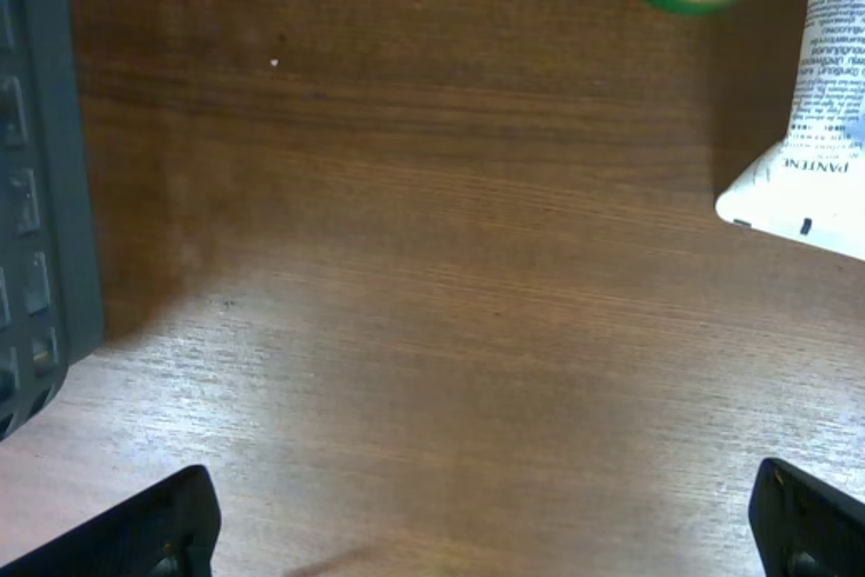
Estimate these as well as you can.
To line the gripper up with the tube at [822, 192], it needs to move 5.0 inches right.
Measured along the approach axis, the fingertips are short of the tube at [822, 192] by 5.1 inches.
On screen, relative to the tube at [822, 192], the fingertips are lower.
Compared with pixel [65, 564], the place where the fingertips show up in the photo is higher.
